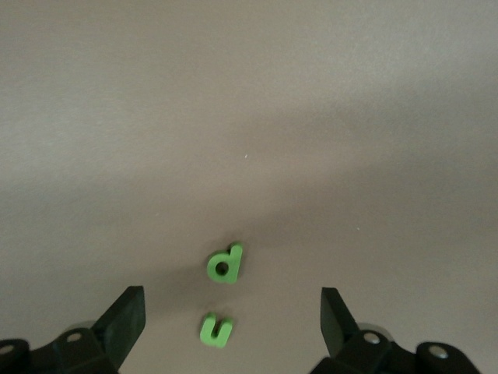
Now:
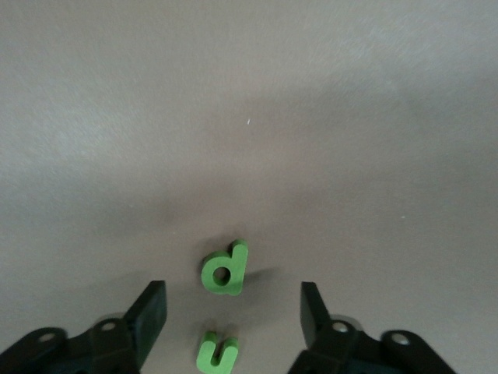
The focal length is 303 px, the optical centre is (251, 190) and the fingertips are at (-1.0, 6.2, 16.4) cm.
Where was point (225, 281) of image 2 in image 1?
[224, 272]
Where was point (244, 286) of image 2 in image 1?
[238, 277]
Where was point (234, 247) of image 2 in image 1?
[232, 247]
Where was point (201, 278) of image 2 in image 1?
[207, 269]
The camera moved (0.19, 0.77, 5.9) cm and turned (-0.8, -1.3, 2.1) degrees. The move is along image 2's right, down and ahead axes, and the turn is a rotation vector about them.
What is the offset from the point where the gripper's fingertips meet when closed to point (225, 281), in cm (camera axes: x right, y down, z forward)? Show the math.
Match in image 1: (224, 272)
Lens distortion: small
With the camera's turn undone = (224, 272) rotated by (0.8, 1.3, -2.1) degrees = (234, 268)
Parallax in y = 268 - 281 = -13 px
Pixels from centre = 268 - 190 = 78 px
Depth = (focal length × move down - pixels from centre × move ahead) / parallax = (303 × 0.77 - 78 × 5.9) / (-13) = (233.31 - 460.2) / (-13) = -226.89 / (-13) = 17.5 cm
Right of the camera = (x - centre x) × depth / focal length = (225 - 251) × 17.5 / 303 = -1.5 cm
Down from the camera = (y - centre y) × depth / focal length = (281 - 190) × 17.5 / 303 = 5.3 cm
Offset = (right, down, depth) - fingertips = (-1.5, 5.3, 17.5) - (-1.0, 6.2, 16.4) = (-0.5, -0.9, 1.1) cm
Between the fingers? maybe
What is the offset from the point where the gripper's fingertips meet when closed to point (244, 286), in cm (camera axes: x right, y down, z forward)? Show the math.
Match in image 1: (238, 277)
Lens distortion: small, but there's too little parallax to triangulate reliably
Depth by eye ≈ 18.3 cm
Right of the camera = (x - centre x) × depth / focal length = (244 - 251) × 18.3 / 303 = -0.4 cm
Down from the camera = (y - centre y) × depth / focal length = (286 - 190) × 18.3 / 303 = 5.8 cm
Offset = (right, down, depth) - fingertips = (-0.4, 5.8, 18.3) - (-1.0, 6.2, 16.4) = (0.6, -0.4, 1.9) cm
Between the fingers? no
